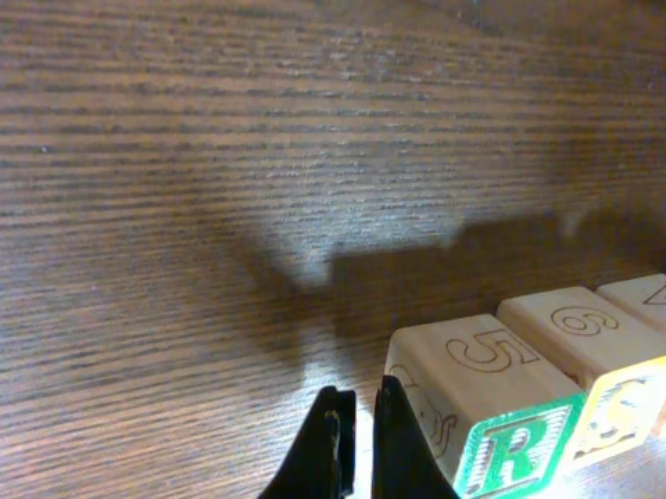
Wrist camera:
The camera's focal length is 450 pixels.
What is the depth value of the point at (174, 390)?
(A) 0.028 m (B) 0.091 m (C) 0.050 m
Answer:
(B) 0.091 m
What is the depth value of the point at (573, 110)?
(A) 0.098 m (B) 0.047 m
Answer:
(A) 0.098 m
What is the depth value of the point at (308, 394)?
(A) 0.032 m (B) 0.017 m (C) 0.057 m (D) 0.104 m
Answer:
(D) 0.104 m
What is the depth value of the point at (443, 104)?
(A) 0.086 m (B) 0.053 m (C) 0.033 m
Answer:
(A) 0.086 m
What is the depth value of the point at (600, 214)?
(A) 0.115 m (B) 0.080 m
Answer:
(A) 0.115 m
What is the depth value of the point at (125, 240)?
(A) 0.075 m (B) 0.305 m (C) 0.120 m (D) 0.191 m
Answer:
(A) 0.075 m
